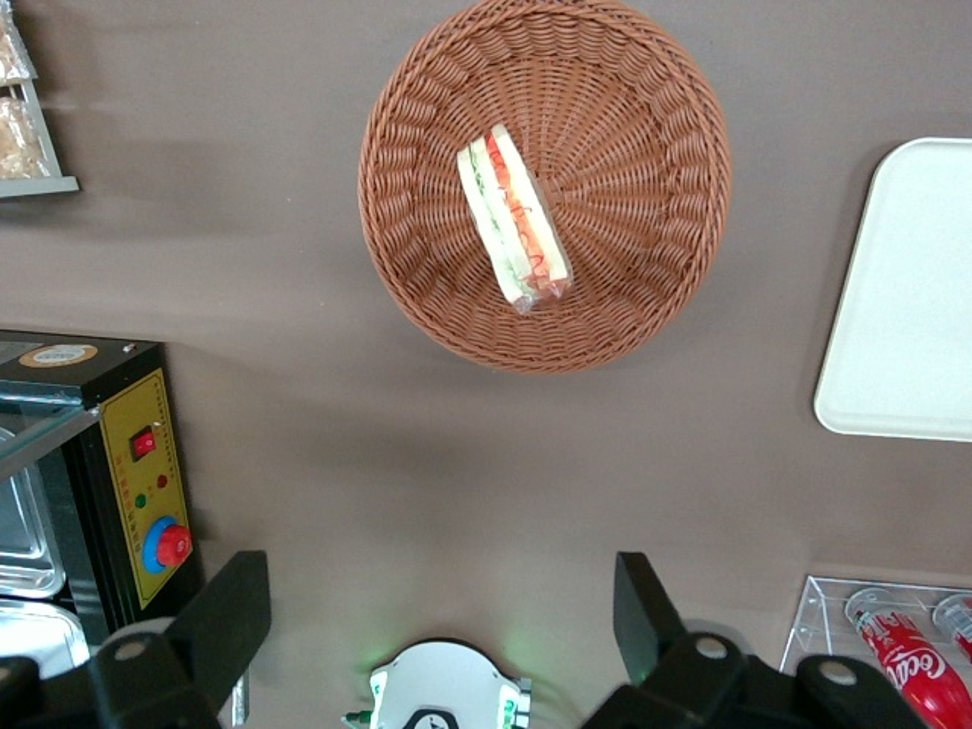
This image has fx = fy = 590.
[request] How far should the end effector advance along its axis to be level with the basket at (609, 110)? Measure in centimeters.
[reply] 35.4 cm
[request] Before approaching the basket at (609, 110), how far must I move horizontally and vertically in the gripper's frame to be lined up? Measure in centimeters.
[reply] right by 11.2 cm / up by 21.1 cm
